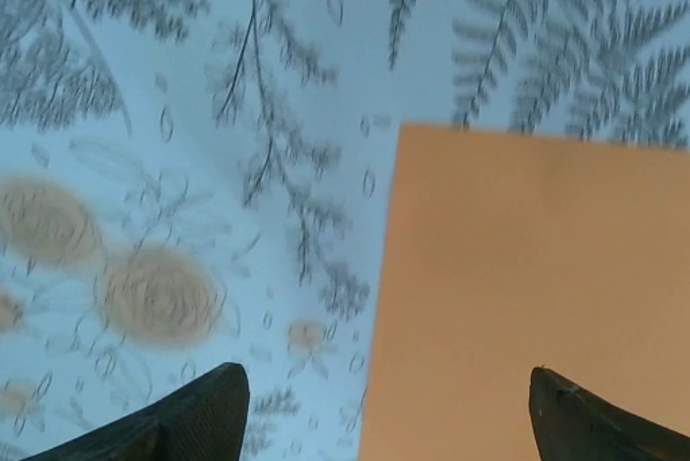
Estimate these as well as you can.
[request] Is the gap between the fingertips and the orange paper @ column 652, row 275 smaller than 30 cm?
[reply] yes
